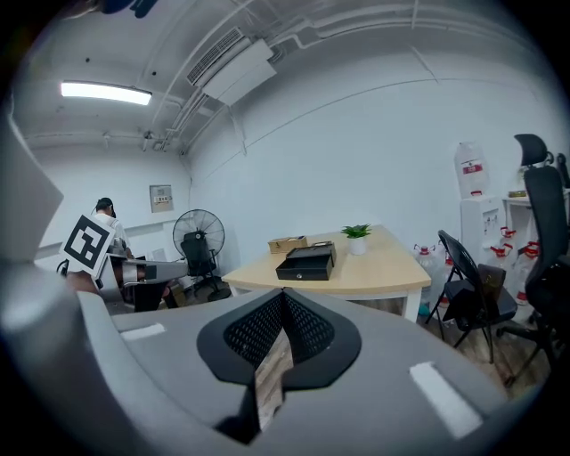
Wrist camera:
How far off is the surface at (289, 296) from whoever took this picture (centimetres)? approx. 8.8 centimetres
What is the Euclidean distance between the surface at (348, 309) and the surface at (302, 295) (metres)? approx. 0.034 metres
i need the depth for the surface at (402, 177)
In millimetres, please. approx. 964 millimetres
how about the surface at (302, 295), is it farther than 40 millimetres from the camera yes
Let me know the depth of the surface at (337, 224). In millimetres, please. approx. 1334 millimetres
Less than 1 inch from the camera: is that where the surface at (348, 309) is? no
